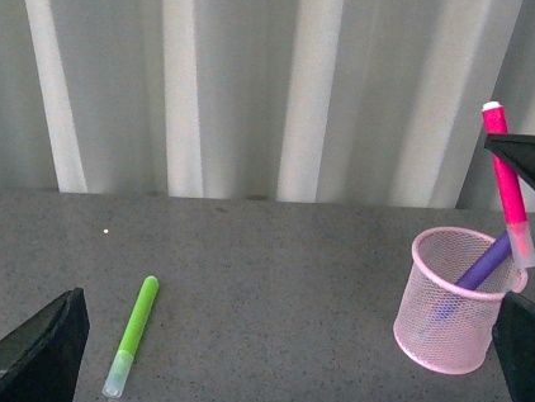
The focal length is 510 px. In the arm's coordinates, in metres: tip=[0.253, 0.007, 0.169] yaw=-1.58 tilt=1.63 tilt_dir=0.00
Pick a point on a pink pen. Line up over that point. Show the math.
Pink pen: at (524, 254)
Going straight down, the gripper lands: below the image
Gap right in the image: about 0.199 m
Gap up in the image: about 0.228 m
Image right, in the arm's axes = (cos(yaw), sin(yaw)) = (cos(-1.58), sin(-1.58)) = (-0.009, -1.000)
Image up, in the arm's axes = (-sin(yaw), cos(yaw)) = (1.000, -0.009)
Move = gap right * image right + gap up * image up = 0.199 * (-0.009, -1.000) + 0.228 * (1.000, -0.009) = (0.226, -0.201) m
Goal = tip + move = (0.253, 0.007) + (0.226, -0.201) = (0.479, -0.194) m
Length of the move = sqrt(0.226^2 + (-0.201)^2) = 0.302 m
Lined up to begin with (within 0.02 m)? 0.302 >= 0.02, so no
